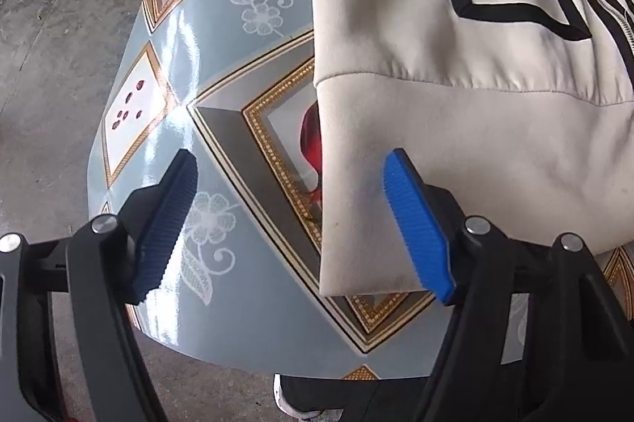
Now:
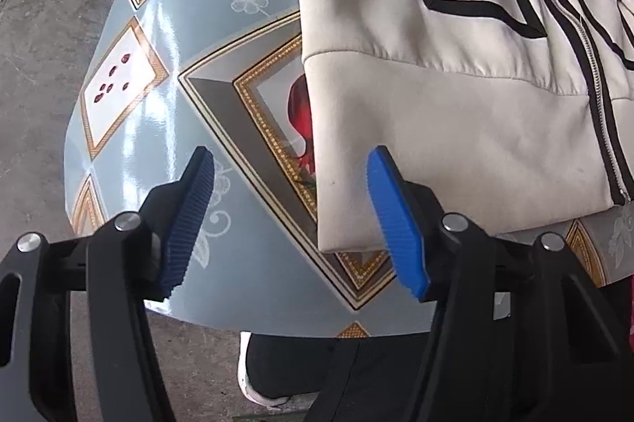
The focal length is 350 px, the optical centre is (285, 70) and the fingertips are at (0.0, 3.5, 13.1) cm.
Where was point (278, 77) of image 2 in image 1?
[290, 105]
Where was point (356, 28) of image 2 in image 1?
[373, 46]
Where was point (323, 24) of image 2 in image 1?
[336, 43]
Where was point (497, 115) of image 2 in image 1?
[532, 135]
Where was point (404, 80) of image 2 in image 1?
[427, 103]
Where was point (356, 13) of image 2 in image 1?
[373, 29]
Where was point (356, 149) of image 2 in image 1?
[369, 185]
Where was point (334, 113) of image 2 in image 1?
[346, 143]
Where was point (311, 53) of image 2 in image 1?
[323, 77]
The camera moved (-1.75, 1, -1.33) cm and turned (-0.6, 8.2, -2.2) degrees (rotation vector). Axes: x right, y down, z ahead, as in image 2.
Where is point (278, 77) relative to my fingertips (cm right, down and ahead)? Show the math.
Same point in image 1: (290, 105)
Lens distortion: small
Corrected for the turn = (290, 105) rotated by (0.6, -8.2, 2.2) degrees = (238, 101)
Parallax in x = 238 - 278 = -40 px
Pixels from centre = 238 - 285 = -47 px
Depth = (focal length * move right - pixels from centre * move ahead) / parallax = (350 * (-1.75) - (-47) * (-1.33)) / (-40) = (-612.5 - 62.51) / (-40) = -675.01 / (-40) = 16.9 cm
Right of the camera = (x - centre x) * depth / focal length = (278 - 285) * 16.9 / 350 = -0.3 cm
Down from the camera = (y - centre y) * depth / focal length = (77 - 70) * 16.9 / 350 = 0.3 cm
From the fingertips = (right, down, depth) - fingertips = (-0.3, 0.3, 16.9) - (0.0, 3.5, 13.1) = (-0.3, -3.2, 3.8) cm
Would the fingertips close on that exact spot? no
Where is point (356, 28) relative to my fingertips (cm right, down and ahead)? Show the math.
Same point in image 1: (373, 46)
Lens distortion: small
Corrected for the turn = (373, 46) rotated by (0.6, -8.2, 2.2) degrees = (322, 45)
Parallax in x = 322 - 356 = -34 px
Pixels from centre = 322 - 285 = 37 px
Depth = (focal length * move right - pixels from centre * move ahead) / parallax = (350 * (-1.75) - 37 * (-1.33)) / (-34) = (-612.5 - (-49.21)) / (-34) = -563.29 / (-34) = 16.6 cm
Right of the camera = (x - centre x) * depth / focal length = (356 - 285) * 16.6 / 350 = 3.4 cm
Down from the camera = (y - centre y) * depth / focal length = (28 - 70) * 16.6 / 350 = -2.0 cm
From the fingertips = (right, down, depth) - fingertips = (3.4, -2.0, 16.6) - (0.0, 3.5, 13.1) = (3.4, -5.5, 3.5) cm
Would the fingertips close on that exact spot? no
